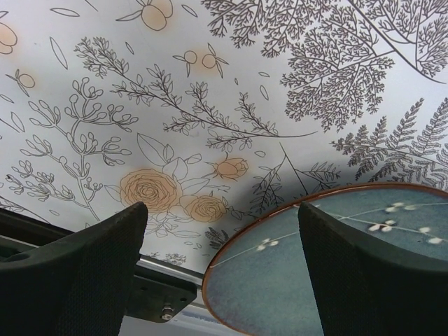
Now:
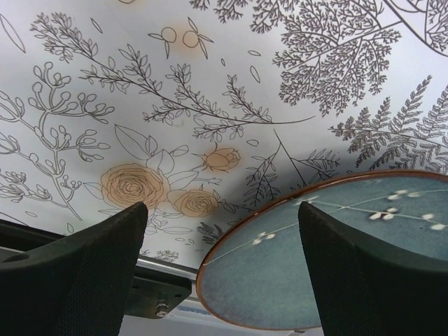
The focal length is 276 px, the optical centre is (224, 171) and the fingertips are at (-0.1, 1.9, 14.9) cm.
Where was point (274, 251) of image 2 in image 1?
[277, 258]
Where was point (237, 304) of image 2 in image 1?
[240, 311]
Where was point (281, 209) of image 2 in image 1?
[284, 216]
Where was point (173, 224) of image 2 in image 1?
[183, 228]
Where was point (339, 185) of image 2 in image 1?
[338, 194]
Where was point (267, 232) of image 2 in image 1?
[270, 239]
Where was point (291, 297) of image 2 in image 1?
[293, 306]
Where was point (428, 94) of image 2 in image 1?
[421, 114]
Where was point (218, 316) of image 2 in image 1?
[221, 321]
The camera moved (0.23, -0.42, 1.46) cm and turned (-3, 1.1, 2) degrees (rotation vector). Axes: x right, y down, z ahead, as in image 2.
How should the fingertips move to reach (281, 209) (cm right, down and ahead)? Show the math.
Same point in image 1: (284, 216)
Lens distortion: small
With the camera's turn undone = (284, 216) rotated by (3, -1.1, -2) degrees = (279, 199)
Parallax in y = 199 - 209 = -10 px
Pixels from centre = 199 - 171 = 28 px
Depth = (focal length × move down - pixels from centre × move ahead) / parallax = (276 × (-0.42) - 28 × 1.46) / (-10) = (-115.92 - 40.88) / (-10) = -156.8 / (-10) = 15.7 cm
Right of the camera = (x - centre x) × depth / focal length = (281 - 224) × 15.7 / 276 = 3.2 cm
Down from the camera = (y - centre y) × depth / focal length = (209 - 171) × 15.7 / 276 = 2.2 cm
Offset = (right, down, depth) - fingertips = (3.2, 2.2, 15.7) - (-0.1, 1.9, 14.9) = (3.3, 0.3, 0.8) cm
Between the fingers? maybe
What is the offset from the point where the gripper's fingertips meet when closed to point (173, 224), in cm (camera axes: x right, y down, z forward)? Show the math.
Same point in image 1: (183, 228)
Lens distortion: small
With the camera's turn undone = (183, 228) rotated by (3, -1.1, -2) degrees = (180, 215)
Parallax in y = 215 - 224 = -9 px, too small to triangulate
Depth ≈ 19.2 cm
Right of the camera = (x - centre x) × depth / focal length = (173 - 224) × 19.2 / 276 = -3.5 cm
Down from the camera = (y - centre y) × depth / focal length = (224 - 171) × 19.2 / 276 = 3.7 cm
Offset = (right, down, depth) - fingertips = (-3.5, 3.7, 19.2) - (-0.1, 1.9, 14.9) = (-3.4, 1.8, 4.3) cm
Between the fingers? no
